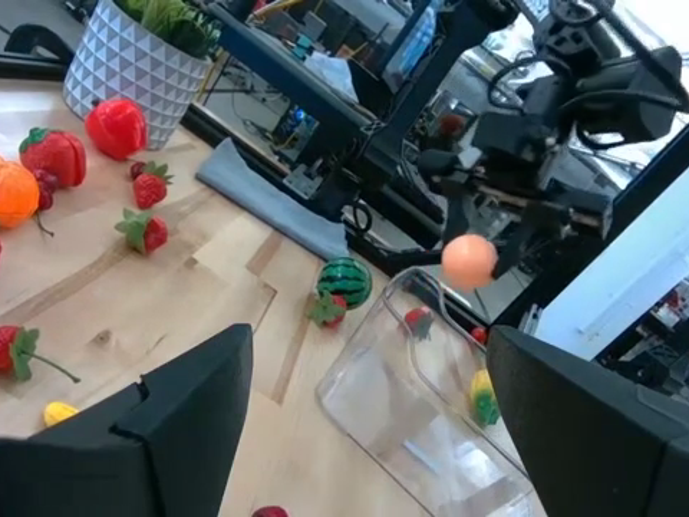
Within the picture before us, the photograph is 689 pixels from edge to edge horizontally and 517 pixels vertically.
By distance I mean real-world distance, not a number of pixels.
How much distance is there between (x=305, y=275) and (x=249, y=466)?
0.690ft

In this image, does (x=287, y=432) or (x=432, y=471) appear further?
(x=432, y=471)

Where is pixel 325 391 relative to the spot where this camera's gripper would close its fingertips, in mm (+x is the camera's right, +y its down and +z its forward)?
(-20, 71, 209)

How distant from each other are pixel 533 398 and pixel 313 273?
36.1 cm

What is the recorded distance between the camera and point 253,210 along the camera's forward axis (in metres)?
0.47

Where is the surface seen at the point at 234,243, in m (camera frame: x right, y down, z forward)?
(-0.095, -0.013, 0.397)

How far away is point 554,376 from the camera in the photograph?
81 millimetres

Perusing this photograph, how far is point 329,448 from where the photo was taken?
28.4 centimetres

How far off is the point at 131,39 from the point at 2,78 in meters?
0.12

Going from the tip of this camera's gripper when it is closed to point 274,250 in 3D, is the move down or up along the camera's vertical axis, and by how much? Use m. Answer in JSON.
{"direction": "up", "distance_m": 0.027}

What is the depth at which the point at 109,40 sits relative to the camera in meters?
0.45

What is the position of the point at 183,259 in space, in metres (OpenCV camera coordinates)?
(-0.120, 0.001, 0.339)

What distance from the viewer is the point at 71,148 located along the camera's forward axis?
32.2 centimetres

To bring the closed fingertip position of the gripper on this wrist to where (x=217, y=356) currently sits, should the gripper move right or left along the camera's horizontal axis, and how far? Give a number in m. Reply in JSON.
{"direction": "left", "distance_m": 0.030}

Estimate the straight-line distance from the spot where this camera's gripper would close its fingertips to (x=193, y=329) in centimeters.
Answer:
21.0

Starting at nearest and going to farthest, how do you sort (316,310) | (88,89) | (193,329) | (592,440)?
(592,440)
(193,329)
(316,310)
(88,89)

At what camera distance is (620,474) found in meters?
0.07

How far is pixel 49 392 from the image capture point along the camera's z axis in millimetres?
207

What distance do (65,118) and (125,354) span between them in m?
0.25

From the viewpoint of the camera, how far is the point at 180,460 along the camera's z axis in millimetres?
66

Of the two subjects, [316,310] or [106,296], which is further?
[316,310]

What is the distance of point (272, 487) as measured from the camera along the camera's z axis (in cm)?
23.9

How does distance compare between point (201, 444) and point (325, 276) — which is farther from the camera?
point (325, 276)

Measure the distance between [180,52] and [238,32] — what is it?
24.44 inches

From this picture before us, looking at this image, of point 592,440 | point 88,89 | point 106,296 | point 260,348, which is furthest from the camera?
point 88,89

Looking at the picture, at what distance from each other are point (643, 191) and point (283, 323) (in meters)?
0.59

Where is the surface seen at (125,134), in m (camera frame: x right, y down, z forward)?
(-0.196, -0.111, 0.408)
